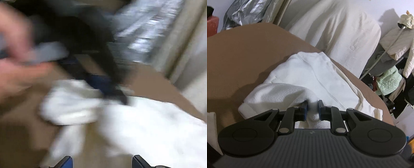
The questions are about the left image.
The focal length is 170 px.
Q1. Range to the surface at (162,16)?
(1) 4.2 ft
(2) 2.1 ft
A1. 1

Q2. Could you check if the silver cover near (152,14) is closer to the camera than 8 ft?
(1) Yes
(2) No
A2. 1

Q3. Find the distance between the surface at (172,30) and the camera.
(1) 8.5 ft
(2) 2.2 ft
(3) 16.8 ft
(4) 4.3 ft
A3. 4

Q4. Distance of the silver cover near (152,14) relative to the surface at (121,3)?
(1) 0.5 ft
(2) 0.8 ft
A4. 2

